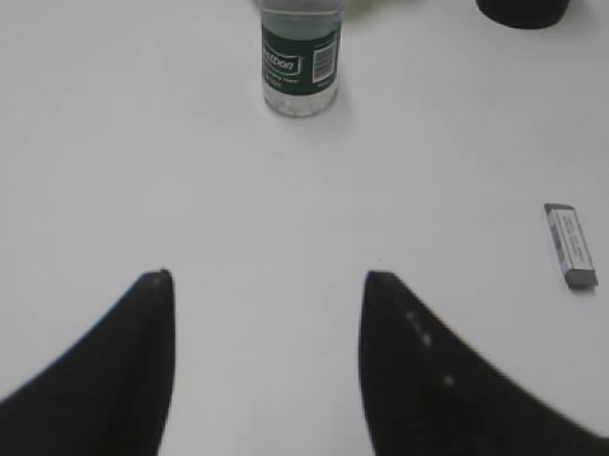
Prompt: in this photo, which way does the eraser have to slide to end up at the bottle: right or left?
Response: left

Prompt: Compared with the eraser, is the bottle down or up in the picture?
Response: up

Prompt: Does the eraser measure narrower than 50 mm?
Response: yes

